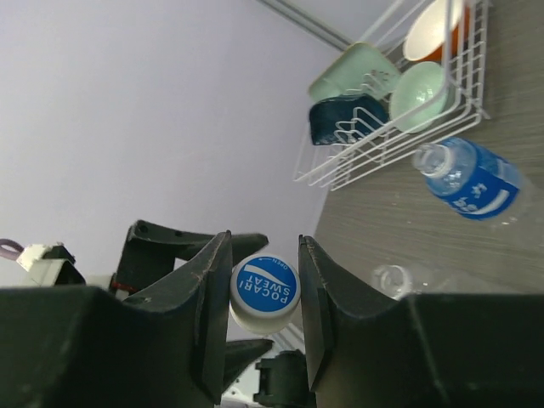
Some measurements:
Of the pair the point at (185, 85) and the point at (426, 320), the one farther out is the point at (185, 85).
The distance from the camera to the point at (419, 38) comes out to 0.591 m.
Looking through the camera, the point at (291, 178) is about 0.873 m away.
